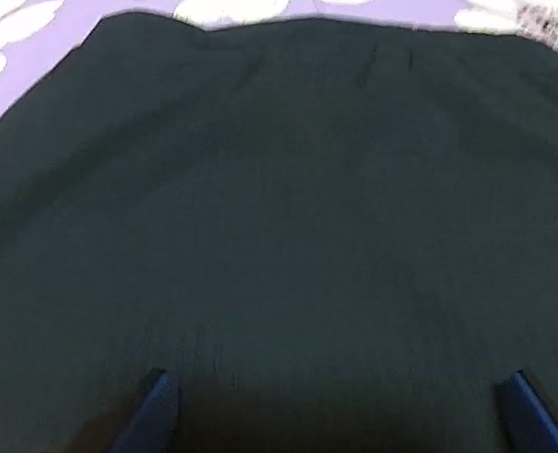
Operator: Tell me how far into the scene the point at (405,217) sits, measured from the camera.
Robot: ~0.177 metres
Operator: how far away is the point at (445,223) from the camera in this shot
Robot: ~0.174 metres
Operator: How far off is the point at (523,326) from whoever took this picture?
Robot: ~0.139 metres
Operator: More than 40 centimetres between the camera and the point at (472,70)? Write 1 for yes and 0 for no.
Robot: 0
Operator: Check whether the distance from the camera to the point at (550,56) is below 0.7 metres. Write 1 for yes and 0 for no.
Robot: 1
